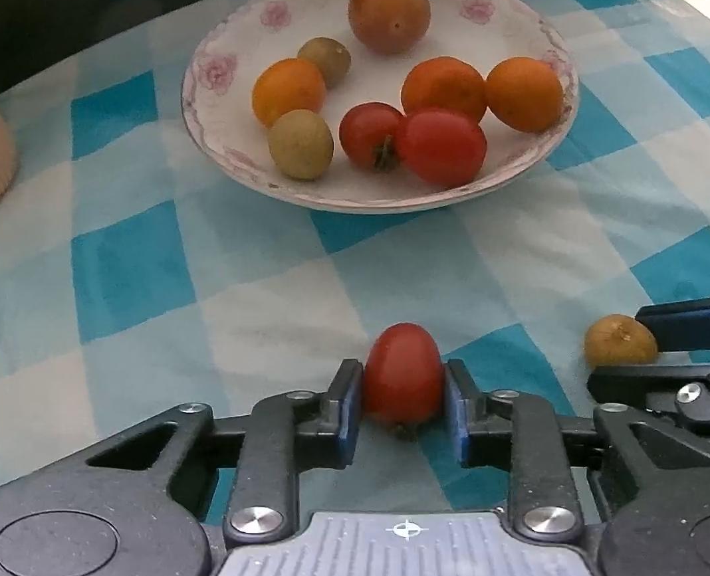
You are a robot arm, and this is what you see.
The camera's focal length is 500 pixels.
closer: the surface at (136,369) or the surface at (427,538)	The surface at (427,538).
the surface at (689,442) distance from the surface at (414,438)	0.10 m.
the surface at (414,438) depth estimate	0.16 m.
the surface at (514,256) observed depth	0.19 m.
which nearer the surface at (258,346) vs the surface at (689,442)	The surface at (689,442).
